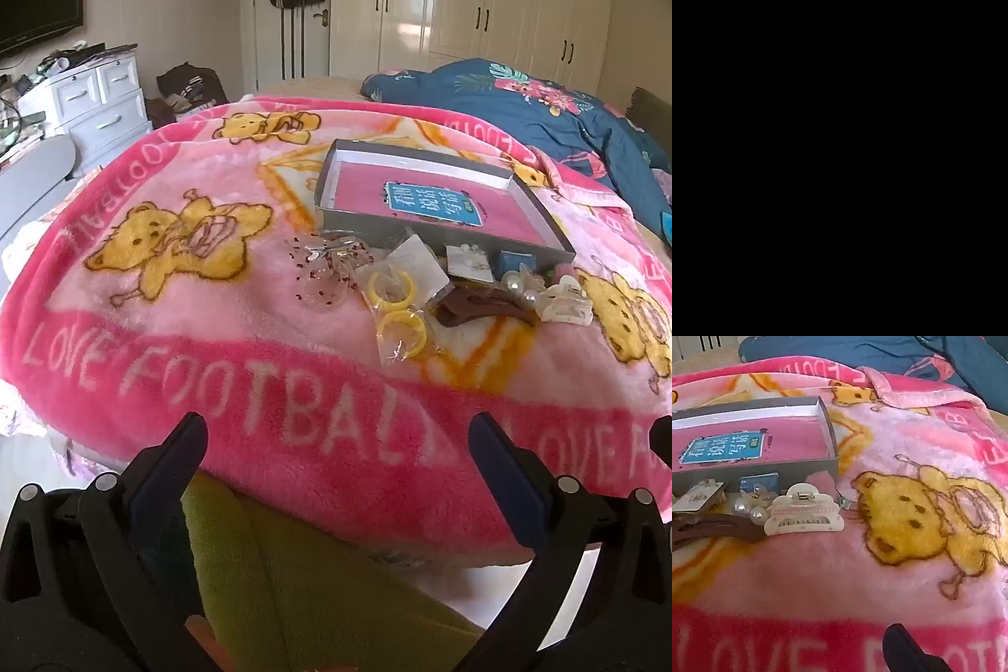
Which of these two is further from the camera: the blue floral duvet at (910, 342), the pink bear blanket at (933, 590)?
Answer: the blue floral duvet
Do you think the point at (720, 462) or the point at (775, 551) is closer to the camera?
Answer: the point at (775, 551)
Find the depth of the brown hair clip at (706, 529). In cm, please.
Answer: 25.0 cm
Give the 3D distance separating the blue floral duvet at (910, 342) and the brown hair clip at (706, 529). In cm, please.
Answer: 67.2 cm
For this image, determine the depth of the point at (724, 338). In cm, please.
Answer: 272.1 cm
How far is the pink bear blanket at (933, 590) located from the point at (723, 643) in cm?
Answer: 17.8 cm
